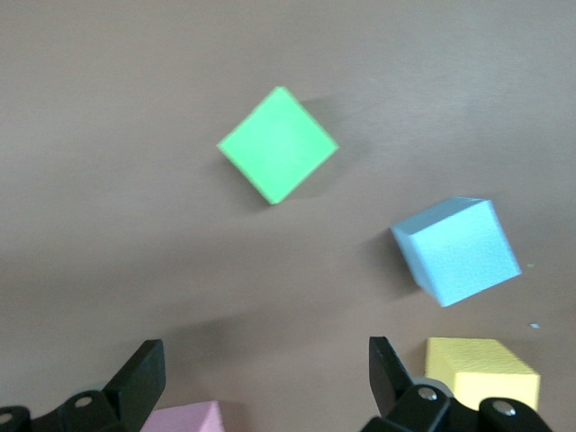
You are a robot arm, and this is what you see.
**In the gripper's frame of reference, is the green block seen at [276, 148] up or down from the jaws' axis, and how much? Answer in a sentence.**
The gripper's vertical error to the green block seen at [276, 148], expressed in its own frame, is 9.9 cm up.

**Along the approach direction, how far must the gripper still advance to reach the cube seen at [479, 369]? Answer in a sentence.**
The approach depth from the fingertips to the cube seen at [479, 369] is about 9.4 cm.

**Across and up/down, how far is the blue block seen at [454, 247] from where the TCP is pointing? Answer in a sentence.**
To aim the arm at the blue block seen at [454, 247], jog it 13.0 cm right and 2.8 cm up.

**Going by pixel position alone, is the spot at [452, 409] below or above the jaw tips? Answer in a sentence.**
In the photo, the spot at [452, 409] is below the jaw tips.

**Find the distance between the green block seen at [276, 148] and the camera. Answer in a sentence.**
The image puts the green block seen at [276, 148] at a depth of 24.8 cm.

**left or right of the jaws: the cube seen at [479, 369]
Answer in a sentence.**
To reach the cube seen at [479, 369], the hand has to go right.

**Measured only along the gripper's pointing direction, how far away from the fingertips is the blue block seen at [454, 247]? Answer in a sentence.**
The approach-axis offset between the TCP and the blue block seen at [454, 247] is 8.8 cm.

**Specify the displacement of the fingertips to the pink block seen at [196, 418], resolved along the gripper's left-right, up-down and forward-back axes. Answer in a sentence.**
The move that takes the tool tip to the pink block seen at [196, 418], in its own frame, is 7.1 cm left, 13.5 cm down and 12.9 cm forward.

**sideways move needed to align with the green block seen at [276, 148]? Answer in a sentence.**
Measured sideways from the fingers, the position of the green block seen at [276, 148] is 0.2 cm right.

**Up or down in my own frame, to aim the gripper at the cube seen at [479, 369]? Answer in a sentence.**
In the end effector's frame, pointing straight at the cube seen at [479, 369] requires the gripper to move down.

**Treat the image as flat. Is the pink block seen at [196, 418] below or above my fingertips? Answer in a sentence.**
The pink block seen at [196, 418] appears below the fingertips in the image.

